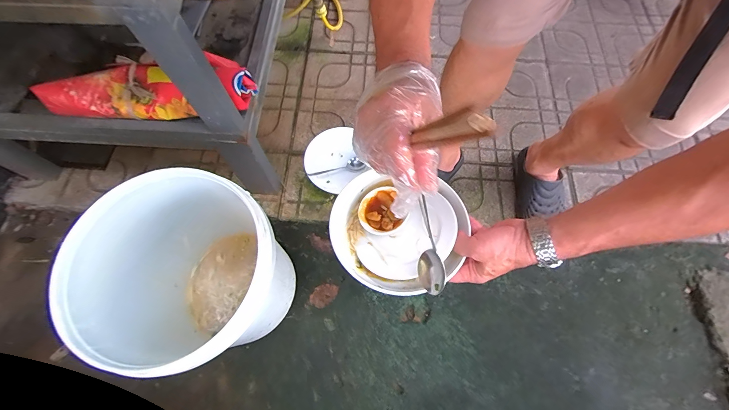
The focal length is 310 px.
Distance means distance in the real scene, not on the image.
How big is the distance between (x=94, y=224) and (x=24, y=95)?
405 millimetres

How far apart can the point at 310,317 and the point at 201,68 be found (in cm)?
56.5

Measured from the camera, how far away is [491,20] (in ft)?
1.371

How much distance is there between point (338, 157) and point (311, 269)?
317mm

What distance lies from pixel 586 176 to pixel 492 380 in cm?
60.6

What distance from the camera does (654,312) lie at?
2.482 ft

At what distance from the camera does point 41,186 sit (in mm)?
801

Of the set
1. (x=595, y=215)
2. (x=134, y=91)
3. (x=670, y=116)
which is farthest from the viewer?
(x=134, y=91)

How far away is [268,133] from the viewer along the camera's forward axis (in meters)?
0.919

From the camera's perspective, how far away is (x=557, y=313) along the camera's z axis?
29.84 inches

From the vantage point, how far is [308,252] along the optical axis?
812 millimetres

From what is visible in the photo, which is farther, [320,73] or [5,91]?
[320,73]

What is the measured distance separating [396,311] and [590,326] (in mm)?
473

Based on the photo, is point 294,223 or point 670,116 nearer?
point 670,116

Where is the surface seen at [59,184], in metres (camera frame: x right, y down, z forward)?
(-0.799, -0.054, 0.813)

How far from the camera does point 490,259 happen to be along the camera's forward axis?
38.5 cm

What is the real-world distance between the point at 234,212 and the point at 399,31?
0.640 meters

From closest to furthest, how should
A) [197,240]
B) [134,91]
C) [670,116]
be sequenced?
[670,116] → [134,91] → [197,240]

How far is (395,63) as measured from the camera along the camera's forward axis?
0.317 meters

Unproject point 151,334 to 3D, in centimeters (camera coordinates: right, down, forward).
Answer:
(-42.4, 25.8, 61.9)

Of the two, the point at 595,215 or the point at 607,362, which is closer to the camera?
the point at 595,215

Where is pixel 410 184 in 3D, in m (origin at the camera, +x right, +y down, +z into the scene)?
(0.039, -0.017, 0.269)

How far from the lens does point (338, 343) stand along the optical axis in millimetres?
727
